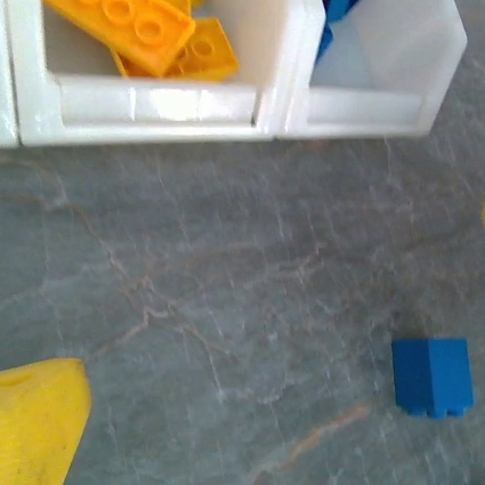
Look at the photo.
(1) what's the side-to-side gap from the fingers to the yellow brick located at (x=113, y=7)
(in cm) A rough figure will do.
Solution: Left: 9 centimetres
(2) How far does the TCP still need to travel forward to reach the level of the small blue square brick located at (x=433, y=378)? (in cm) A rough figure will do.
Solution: 12 centimetres
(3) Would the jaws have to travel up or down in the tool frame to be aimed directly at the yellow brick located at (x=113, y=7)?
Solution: Up
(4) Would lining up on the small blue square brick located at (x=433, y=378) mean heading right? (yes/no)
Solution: Yes
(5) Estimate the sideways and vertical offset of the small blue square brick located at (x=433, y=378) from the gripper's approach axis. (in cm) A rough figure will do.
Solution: Right: 7 centimetres, down: 12 centimetres
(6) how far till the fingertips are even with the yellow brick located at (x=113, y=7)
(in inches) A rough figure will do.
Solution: 6 inches
